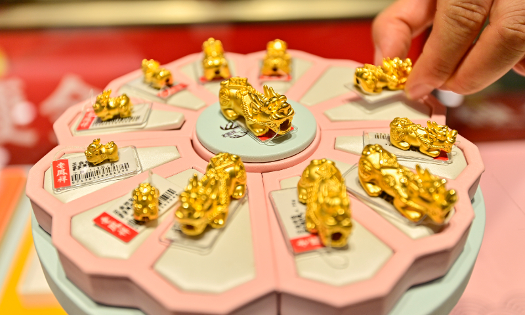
The estimated width of the golden lion statuette at (405,186) is 1.7 centimeters.
Physically, the circular center pedestal at (247,142) is about 5.4 centimeters in length.
The object referred to as the golden lion statuette at (405,186) is roughly 3.8 centimeters long.
In real life, the white display pad at (144,156) is about 5.8 centimeters long.
A string stretched from the white paper tag at (125,210) to the golden lion statuette at (405,186) would measure 10.3 centimeters.
The estimated depth of the circular center pedestal at (247,142) from the camera is 23.5 centimeters.
